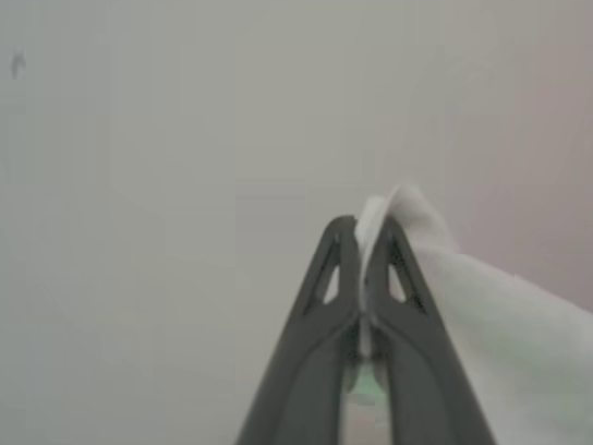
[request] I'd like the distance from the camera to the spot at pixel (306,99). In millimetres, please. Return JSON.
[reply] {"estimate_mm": 304}
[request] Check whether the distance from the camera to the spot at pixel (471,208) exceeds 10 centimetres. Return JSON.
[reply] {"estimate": true}
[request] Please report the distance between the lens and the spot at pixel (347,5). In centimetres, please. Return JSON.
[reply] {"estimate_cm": 29.4}
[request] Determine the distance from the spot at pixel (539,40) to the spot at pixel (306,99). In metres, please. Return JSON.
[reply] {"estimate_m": 0.140}
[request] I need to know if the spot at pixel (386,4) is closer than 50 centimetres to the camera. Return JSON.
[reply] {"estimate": true}
